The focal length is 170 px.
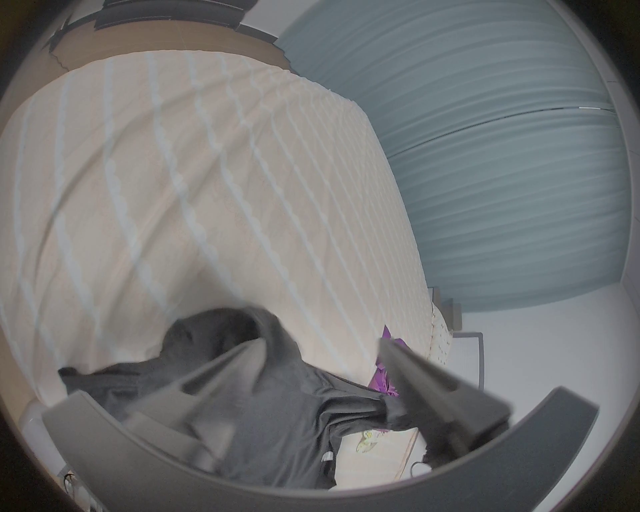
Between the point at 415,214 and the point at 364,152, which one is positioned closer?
the point at 364,152

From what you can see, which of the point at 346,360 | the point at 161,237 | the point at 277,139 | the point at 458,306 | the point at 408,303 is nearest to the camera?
the point at 161,237

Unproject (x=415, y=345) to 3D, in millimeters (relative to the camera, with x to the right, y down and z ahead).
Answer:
(511, 479, 785)

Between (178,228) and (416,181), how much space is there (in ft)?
4.83

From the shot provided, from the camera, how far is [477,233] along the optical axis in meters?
1.09

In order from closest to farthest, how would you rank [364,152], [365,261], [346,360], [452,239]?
[346,360], [365,261], [364,152], [452,239]

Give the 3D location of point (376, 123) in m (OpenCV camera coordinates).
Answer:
(0.443, -1.013, 1.089)

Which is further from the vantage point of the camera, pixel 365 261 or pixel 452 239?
pixel 452 239

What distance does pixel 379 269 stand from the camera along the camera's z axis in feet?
1.79

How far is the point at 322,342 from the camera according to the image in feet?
1.01

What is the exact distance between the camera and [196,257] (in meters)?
0.18

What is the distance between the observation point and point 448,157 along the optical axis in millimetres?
955

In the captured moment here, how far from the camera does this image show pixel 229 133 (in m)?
0.22

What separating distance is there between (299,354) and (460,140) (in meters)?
1.51

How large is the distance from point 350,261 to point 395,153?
3.887ft

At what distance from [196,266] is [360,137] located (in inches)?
31.61

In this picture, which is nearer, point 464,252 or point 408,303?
point 408,303

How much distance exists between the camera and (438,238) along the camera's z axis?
1303 millimetres

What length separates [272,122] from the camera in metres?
0.30

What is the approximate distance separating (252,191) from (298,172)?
12.5 cm

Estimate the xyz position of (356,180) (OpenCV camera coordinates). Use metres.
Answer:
(0.124, -0.246, 0.533)

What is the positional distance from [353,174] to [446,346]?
1.51 meters

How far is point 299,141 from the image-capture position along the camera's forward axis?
352mm
